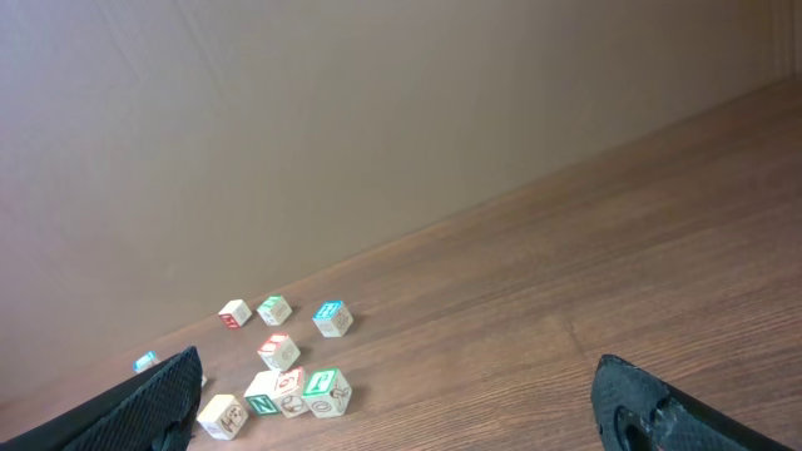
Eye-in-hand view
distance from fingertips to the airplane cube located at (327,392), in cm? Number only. 28.8
